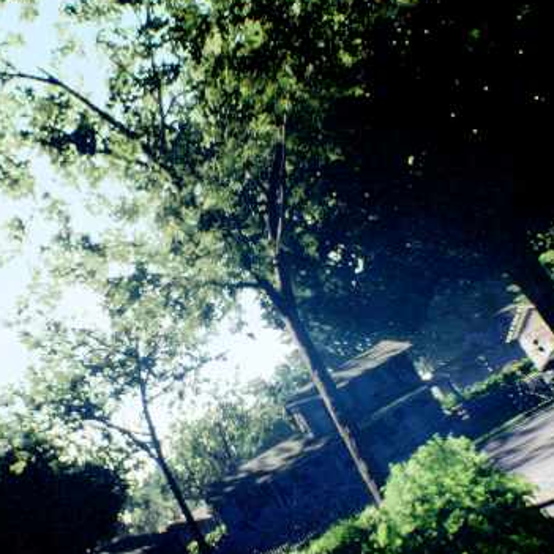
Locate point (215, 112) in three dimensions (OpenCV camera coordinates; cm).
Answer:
(-181, -450, 1509)

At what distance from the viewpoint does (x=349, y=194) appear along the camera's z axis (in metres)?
35.9

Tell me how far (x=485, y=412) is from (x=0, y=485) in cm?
4860

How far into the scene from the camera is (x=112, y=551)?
36836mm

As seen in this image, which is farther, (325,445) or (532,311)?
(532,311)

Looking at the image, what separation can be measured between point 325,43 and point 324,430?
1308 inches

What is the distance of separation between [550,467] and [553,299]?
1923 cm

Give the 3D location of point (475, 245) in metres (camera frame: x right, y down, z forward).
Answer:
(11.46, -1.56, 31.23)

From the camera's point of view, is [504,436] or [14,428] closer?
[504,436]

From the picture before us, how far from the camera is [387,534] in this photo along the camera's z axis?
620 centimetres

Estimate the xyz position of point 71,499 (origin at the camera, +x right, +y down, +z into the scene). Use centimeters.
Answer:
(-2072, 2241, 4656)

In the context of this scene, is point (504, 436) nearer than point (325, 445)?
Yes

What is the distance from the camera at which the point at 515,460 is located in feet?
68.9

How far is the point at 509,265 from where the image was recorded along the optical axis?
3479 centimetres

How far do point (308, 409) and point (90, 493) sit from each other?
2486cm

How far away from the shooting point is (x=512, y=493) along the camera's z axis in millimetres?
4977

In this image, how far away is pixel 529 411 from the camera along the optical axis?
1184 inches

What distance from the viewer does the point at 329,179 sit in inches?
1257

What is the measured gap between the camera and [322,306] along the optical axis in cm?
3221

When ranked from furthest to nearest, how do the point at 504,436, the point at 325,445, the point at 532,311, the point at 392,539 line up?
1. the point at 532,311
2. the point at 325,445
3. the point at 504,436
4. the point at 392,539

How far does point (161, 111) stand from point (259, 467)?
108ft

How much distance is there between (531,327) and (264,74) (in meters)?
39.6

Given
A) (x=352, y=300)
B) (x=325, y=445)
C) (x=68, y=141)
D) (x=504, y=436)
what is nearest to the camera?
(x=68, y=141)
